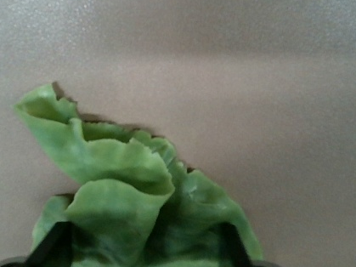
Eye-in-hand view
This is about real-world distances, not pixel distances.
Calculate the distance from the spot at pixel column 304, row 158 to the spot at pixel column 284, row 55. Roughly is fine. 4 cm
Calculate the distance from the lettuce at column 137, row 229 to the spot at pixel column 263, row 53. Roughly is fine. 8 cm
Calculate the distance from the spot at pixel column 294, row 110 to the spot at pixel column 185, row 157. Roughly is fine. 5 cm
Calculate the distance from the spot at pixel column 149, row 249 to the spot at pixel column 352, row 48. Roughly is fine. 12 cm
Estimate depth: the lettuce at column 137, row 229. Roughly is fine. 13 cm
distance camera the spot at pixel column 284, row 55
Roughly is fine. 12 cm
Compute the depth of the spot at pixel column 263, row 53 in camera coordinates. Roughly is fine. 12 cm
